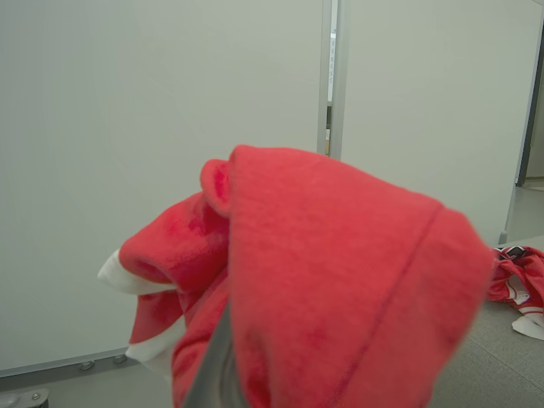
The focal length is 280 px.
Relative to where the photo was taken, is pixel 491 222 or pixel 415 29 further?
pixel 491 222

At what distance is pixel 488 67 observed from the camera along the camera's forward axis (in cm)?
99.6

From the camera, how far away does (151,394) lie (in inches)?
28.14

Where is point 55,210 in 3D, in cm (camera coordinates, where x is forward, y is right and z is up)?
(63.1, -49.0, -1.5)

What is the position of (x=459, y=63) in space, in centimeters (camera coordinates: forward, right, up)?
(94.1, 67.6, 50.7)

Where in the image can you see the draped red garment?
[314,272]

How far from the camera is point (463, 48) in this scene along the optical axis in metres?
0.932

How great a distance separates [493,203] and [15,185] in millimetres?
1658

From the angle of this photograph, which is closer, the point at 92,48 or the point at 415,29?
the point at 92,48

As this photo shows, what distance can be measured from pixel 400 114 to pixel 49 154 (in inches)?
38.72

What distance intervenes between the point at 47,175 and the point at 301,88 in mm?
656

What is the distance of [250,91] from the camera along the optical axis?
0.719 m

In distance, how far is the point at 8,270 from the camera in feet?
2.053

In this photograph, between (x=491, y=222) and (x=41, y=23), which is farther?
(x=491, y=222)

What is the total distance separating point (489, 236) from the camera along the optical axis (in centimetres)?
122.5

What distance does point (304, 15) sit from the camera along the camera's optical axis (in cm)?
71.9

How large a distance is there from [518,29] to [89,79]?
150.4 centimetres

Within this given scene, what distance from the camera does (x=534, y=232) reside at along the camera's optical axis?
2.148 m
